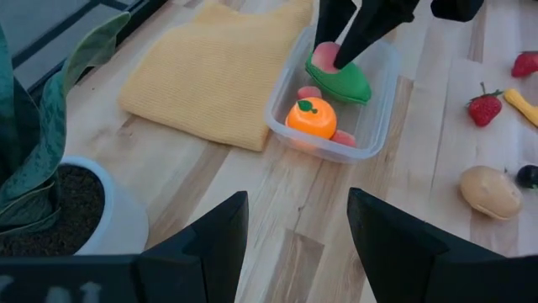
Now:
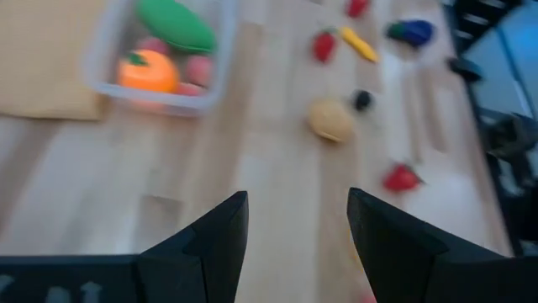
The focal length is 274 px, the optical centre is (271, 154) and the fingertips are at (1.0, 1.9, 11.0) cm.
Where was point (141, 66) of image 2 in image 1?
[309, 112]
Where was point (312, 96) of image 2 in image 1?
[466, 162]
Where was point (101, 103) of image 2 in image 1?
[265, 137]
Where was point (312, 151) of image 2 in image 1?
[462, 223]
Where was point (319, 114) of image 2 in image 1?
[477, 184]
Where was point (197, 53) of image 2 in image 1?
[354, 104]
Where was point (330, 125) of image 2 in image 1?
[493, 201]
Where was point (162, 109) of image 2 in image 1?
[315, 152]
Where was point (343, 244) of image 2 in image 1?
out of view
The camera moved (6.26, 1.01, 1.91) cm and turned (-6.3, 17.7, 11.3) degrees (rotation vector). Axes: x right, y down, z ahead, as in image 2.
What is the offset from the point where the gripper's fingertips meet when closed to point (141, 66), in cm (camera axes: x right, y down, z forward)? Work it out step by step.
Same point in image 1: (309, 112)
Lens distortion: small
Without the rotation = (309, 112) rotated by (6.3, -17.7, -11.3) degrees = (212, 82)
Parallax in x = 212 - 141 = 71 px
Pixels from centre = 212 - 271 = -59 px
Depth = (focal length * move right - pixels from centre * move ahead) / parallax = (274 * 6.26 - (-59) * 1.91) / 71 = (1715.24 - (-112.69)) / 71 = 1827.93 / 71 = 25.7 cm
Right of the camera ~ -12.4 cm
Down from the camera ~ -8.4 cm
From the fingertips = (right, down, depth) - fingertips = (-12.4, -8.4, 25.7) - (1.0, 1.9, 11.0) = (-13.4, -10.3, 14.7) cm
Between the fingers? no
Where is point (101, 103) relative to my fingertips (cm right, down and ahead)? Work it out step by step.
Same point in image 1: (265, 137)
Lens distortion: small
Without the rotation = (265, 137) rotated by (6.3, -17.7, -11.3) degrees = (170, 115)
Parallax in x = 170 - 101 = 69 px
Pixels from centre = 170 - 271 = -101 px
Depth = (focal length * move right - pixels from centre * move ahead) / parallax = (274 * 6.26 - (-101) * 1.91) / 69 = (1715.24 - (-192.91)) / 69 = 1908.15 / 69 = 27.7 cm
Right of the camera ~ -17.5 cm
Down from the camera ~ -5.2 cm
From the fingertips = (right, down, depth) - fingertips = (-17.5, -5.2, 27.7) - (1.0, 1.9, 11.0) = (-18.5, -7.1, 16.7) cm
Between the fingers? no
